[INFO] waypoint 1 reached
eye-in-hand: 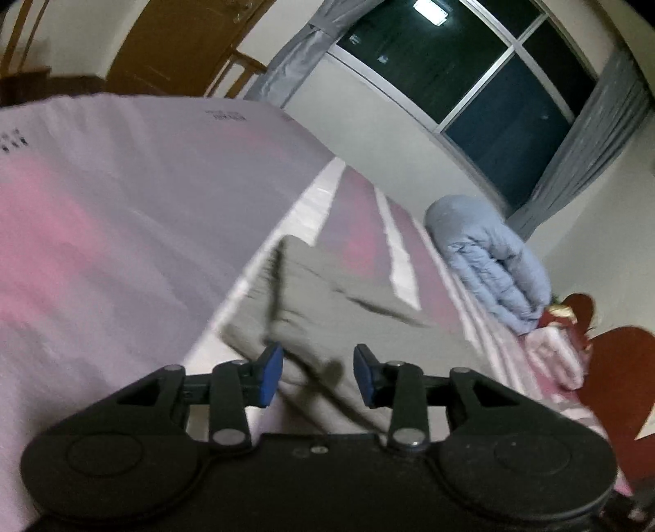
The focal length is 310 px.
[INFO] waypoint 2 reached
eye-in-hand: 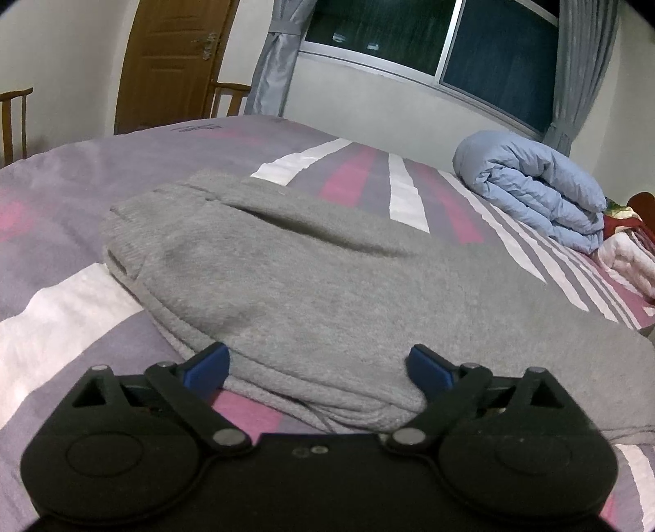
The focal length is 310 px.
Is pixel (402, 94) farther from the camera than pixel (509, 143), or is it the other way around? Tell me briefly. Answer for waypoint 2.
The farther one is pixel (402, 94).
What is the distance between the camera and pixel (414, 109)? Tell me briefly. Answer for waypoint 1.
It's about 148.6 cm away.
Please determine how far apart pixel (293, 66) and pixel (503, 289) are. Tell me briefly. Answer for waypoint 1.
Approximately 140.3 cm.
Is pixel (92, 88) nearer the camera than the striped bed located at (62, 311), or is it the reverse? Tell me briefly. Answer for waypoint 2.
I'd say the striped bed located at (62, 311).
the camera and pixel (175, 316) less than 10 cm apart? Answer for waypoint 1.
No
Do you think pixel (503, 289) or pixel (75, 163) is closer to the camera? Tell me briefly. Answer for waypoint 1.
Pixel (75, 163) is in front.
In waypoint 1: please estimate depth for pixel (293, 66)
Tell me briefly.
The camera is 127.3 cm from pixel (293, 66).
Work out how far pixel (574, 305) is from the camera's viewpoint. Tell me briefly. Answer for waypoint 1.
Depth: 131.2 cm.
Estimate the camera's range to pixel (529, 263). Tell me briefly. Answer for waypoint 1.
About 88.4 cm from the camera.
